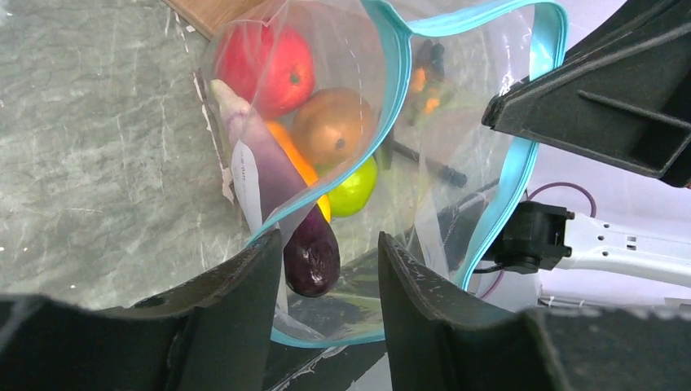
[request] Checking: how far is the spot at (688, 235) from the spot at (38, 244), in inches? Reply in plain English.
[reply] The actual distance between the spot at (688, 235) and the spot at (38, 244) is close to 32.4 in.
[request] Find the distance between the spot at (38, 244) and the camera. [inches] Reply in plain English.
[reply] Looking through the camera, the spot at (38, 244) is about 8.7 in away.
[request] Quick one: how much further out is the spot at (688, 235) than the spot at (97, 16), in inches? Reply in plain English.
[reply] Taking the spot at (97, 16) as the reference, the spot at (688, 235) is farther away by 12.3 in.
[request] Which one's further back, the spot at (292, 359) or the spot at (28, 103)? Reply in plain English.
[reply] Of the spot at (292, 359) and the spot at (28, 103), the more distant from the viewpoint is the spot at (292, 359).
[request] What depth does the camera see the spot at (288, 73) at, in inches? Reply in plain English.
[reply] From the lens, the spot at (288, 73) is about 10.3 in away.
